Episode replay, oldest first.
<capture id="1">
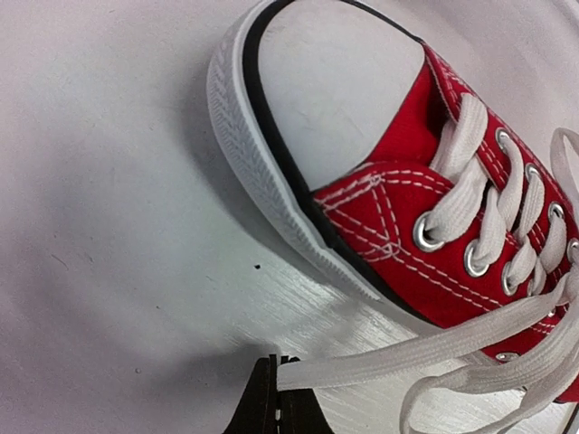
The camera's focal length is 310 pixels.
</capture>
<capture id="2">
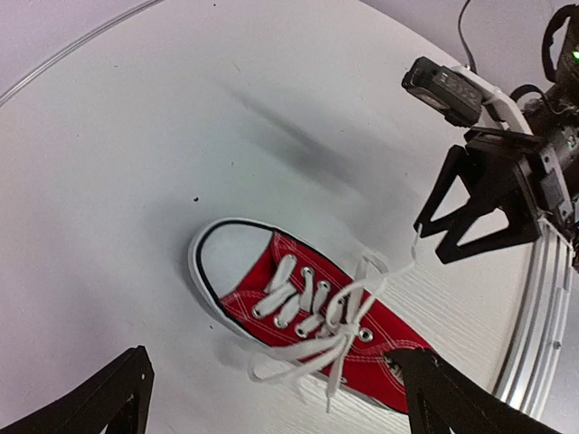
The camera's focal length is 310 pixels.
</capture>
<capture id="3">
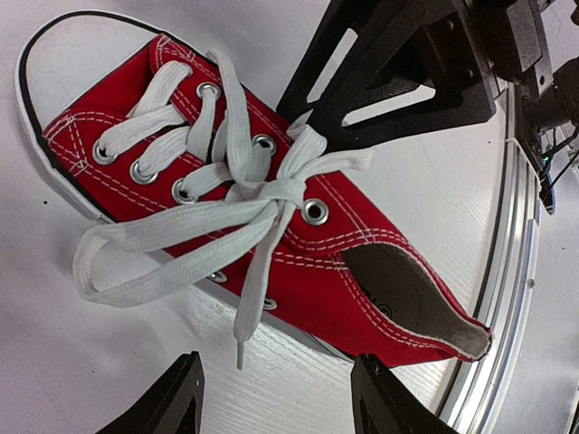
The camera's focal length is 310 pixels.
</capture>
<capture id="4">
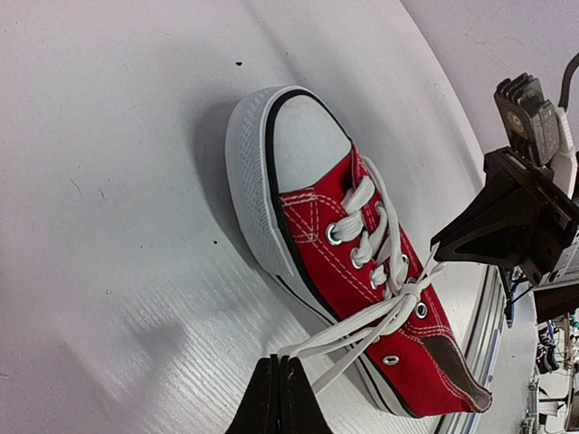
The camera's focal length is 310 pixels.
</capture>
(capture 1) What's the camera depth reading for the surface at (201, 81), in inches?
approximately 4.2 inches

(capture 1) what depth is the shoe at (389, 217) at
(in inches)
approximately 2.6 inches

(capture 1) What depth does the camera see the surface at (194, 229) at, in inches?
approximately 3.9 inches

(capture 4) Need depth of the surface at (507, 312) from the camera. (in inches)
approximately 16.7 inches

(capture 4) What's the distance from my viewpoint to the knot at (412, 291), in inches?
approximately 5.7 inches

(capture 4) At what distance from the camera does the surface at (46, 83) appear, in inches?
approximately 4.2 inches

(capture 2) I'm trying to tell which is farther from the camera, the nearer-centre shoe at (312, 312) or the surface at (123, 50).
the surface at (123, 50)

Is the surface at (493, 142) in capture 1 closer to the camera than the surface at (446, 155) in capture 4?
yes

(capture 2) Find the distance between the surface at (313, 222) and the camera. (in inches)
approximately 11.4 inches

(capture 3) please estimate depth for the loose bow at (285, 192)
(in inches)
approximately 3.7 inches

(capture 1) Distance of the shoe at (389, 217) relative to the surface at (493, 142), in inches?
approximately 1.8 inches

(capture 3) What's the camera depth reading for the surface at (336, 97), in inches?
approximately 3.9 inches

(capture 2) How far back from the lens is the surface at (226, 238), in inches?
approximately 8.7 inches

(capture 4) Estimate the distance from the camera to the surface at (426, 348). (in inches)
approximately 5.8 inches

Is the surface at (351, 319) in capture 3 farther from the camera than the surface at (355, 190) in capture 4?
no

